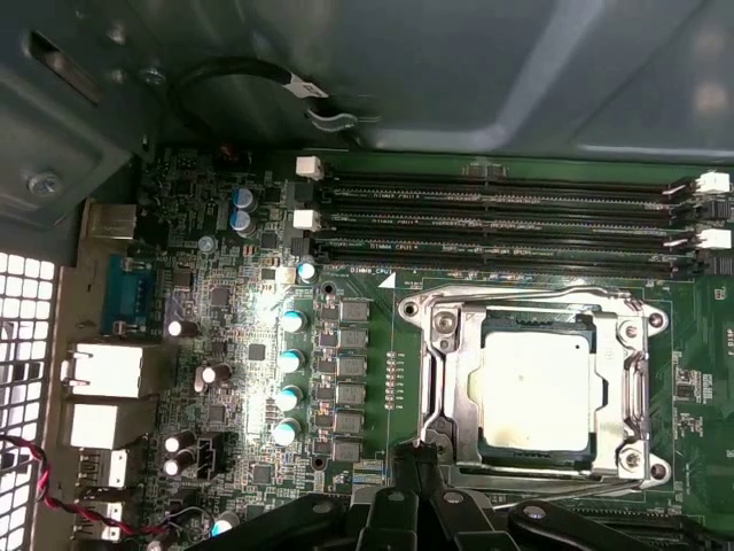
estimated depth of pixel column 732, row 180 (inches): 7.0
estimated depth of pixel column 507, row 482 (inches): 6.6
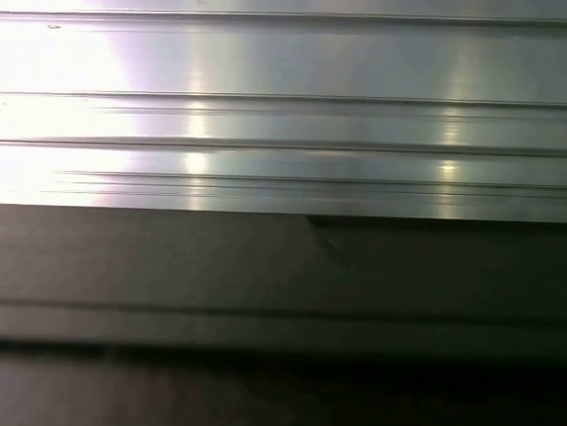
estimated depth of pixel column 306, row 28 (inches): 7.3
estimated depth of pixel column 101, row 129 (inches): 8.1
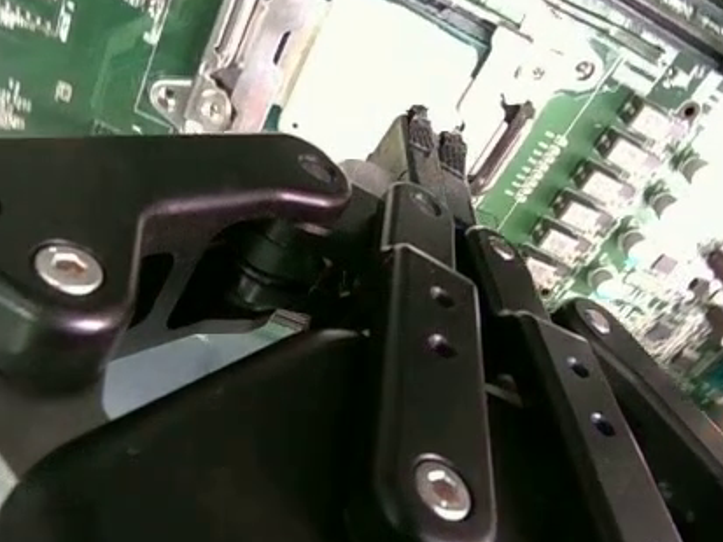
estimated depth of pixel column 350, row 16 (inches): 6.7
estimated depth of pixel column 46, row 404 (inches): 2.9
